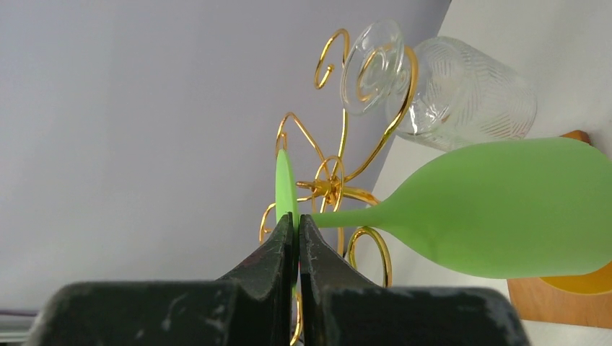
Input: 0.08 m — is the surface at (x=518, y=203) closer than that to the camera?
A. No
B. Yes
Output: A
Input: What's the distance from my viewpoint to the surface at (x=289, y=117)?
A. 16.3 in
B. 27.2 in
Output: B
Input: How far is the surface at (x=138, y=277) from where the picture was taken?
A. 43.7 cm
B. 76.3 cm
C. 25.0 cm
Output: B
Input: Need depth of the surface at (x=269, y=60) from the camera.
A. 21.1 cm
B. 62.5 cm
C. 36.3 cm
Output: B
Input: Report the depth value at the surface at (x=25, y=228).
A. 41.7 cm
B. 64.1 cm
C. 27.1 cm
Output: B
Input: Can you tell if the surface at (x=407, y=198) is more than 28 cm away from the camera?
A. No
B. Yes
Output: A
